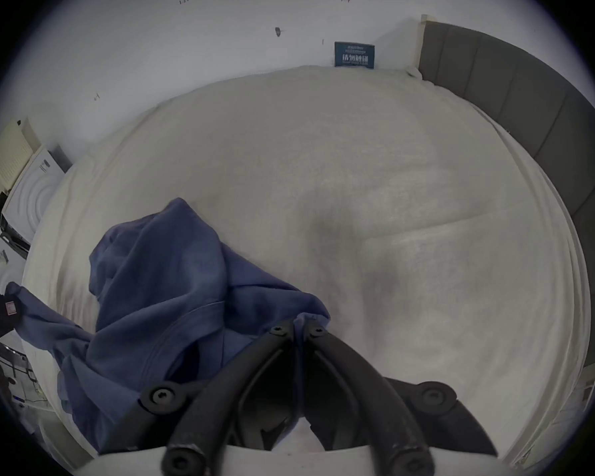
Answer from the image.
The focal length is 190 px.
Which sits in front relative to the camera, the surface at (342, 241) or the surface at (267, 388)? The surface at (267, 388)
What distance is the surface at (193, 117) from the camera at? 34.2 cm
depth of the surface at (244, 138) 24.9 cm
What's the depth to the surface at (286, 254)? 15.5 cm
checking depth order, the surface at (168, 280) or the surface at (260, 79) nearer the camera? The surface at (168, 280)
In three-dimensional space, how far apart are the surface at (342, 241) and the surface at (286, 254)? 4.8 cm
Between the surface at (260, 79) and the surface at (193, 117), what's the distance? 30.0 cm
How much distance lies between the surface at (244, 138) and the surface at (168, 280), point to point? 21.6 cm
